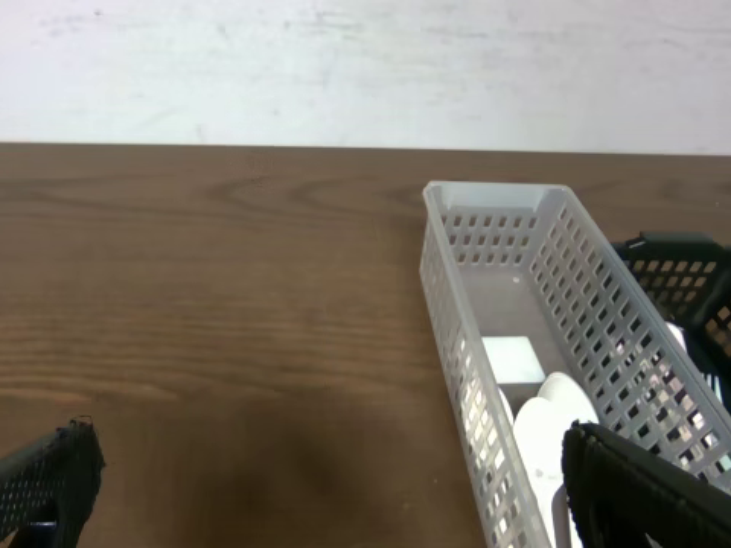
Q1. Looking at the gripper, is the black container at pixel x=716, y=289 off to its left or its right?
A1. right

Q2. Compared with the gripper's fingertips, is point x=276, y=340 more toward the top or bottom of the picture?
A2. top

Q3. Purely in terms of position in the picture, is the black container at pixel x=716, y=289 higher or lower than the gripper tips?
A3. higher

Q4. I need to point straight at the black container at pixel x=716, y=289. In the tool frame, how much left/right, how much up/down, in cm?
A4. right 30.6, then down 10.7

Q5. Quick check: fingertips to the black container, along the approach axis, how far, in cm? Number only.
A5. 26.9

